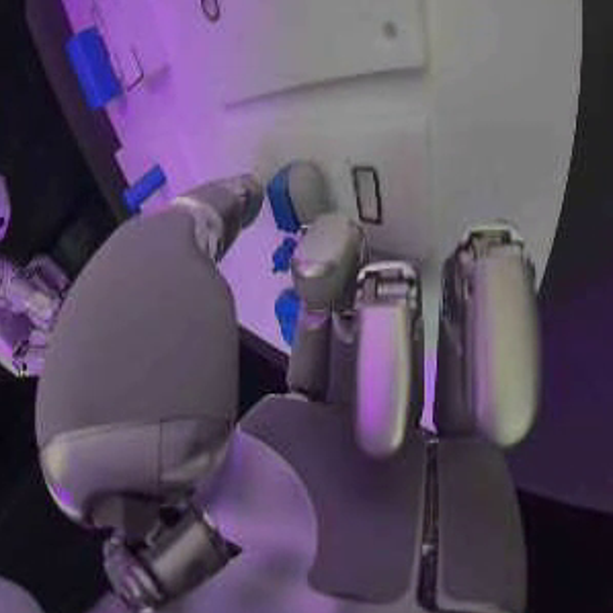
larger camera distance the point at (277,285) or the point at (294,23) = the point at (277,285)
the point at (351,58) range from camera = 7.9 centimeters
z offset the point at (136,152) from the point at (298,126) = 11.0 centimeters
farther of the point at (214,60) and the point at (437,93) = the point at (214,60)
